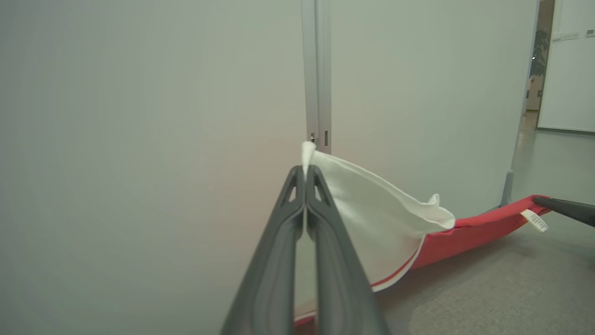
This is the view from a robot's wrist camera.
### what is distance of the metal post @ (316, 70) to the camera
475 mm

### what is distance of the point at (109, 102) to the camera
332 mm

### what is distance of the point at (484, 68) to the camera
729 mm

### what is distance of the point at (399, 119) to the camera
609 mm

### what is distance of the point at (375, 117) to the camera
573 mm

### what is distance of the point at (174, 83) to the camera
366 mm

